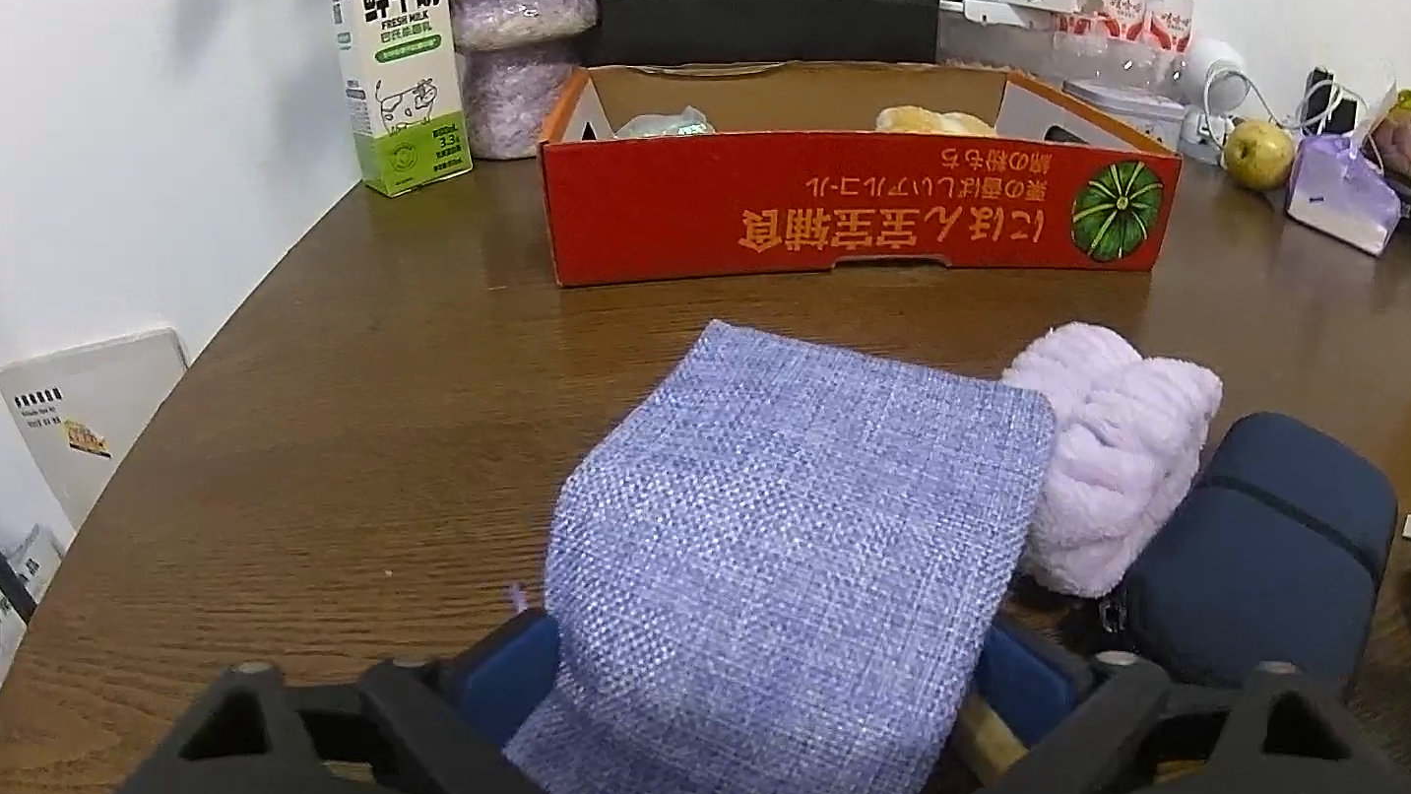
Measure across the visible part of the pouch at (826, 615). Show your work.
Physical size ≈ 8.8 cm
Endpoints: (547, 555), (979, 649)
Size in the image = √((979 − 547)² + (649 − 555)²) = 442 px
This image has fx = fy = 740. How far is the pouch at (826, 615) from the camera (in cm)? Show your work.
Depth = focal length × physical size / size in the image = 740 × 8.8 / 442 = 14.7 cm
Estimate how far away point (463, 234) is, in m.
0.39
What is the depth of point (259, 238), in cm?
61.1
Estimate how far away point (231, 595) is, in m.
0.18
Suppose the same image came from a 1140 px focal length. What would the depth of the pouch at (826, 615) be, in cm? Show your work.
Depth = focal length × physical size / size in the image = 1140 × 8.8 / 442 = 22.7 cm
